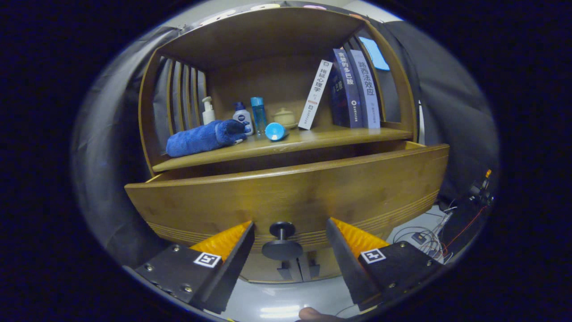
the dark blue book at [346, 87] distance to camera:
29 centimeters
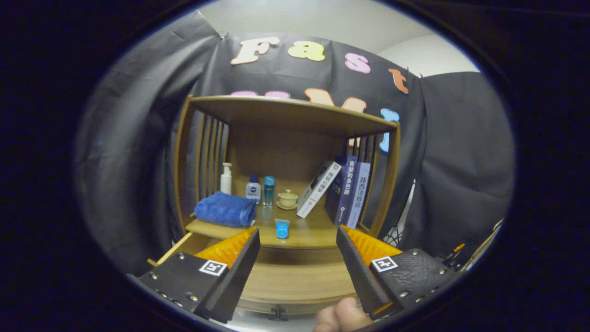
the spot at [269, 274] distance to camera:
33 centimeters
